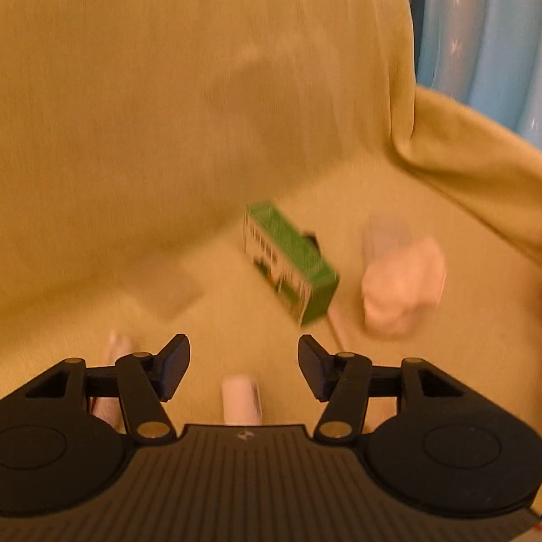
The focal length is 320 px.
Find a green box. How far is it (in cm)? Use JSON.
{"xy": [290, 260], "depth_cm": 25.0}
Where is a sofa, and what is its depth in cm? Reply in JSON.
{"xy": [86, 146], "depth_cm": 19.6}
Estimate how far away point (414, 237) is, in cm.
37.5
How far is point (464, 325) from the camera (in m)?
0.278
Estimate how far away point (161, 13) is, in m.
0.164
